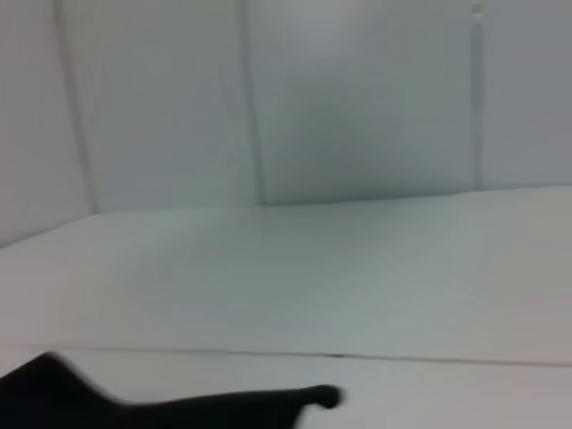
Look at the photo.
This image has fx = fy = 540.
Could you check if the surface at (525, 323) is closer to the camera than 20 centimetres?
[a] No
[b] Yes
[a] No
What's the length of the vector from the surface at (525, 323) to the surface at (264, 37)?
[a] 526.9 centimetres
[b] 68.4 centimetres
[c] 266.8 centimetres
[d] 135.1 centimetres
[b] 68.4 centimetres
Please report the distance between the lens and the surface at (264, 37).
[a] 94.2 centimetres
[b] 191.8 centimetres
[a] 94.2 centimetres
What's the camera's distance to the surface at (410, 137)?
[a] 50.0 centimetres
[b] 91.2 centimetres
[b] 91.2 centimetres
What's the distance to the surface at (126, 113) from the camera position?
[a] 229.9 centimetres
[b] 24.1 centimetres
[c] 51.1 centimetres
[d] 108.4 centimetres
[d] 108.4 centimetres
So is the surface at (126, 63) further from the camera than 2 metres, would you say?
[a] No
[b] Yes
[a] No
